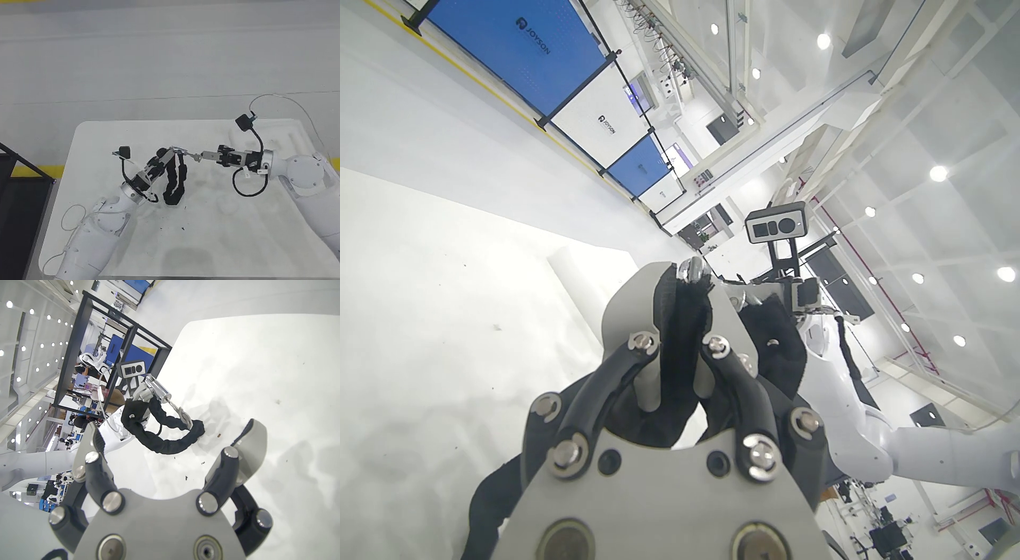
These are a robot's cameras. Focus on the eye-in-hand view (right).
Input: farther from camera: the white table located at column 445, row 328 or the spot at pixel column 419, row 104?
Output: spot at pixel column 419, row 104
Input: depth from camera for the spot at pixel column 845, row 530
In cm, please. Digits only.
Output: 346.8
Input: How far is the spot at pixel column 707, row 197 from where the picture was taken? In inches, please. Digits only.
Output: 201.2
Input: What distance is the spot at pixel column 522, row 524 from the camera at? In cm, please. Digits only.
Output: 4.7
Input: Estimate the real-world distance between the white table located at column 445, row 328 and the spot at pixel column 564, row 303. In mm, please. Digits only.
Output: 184
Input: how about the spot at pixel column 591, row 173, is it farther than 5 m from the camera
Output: no
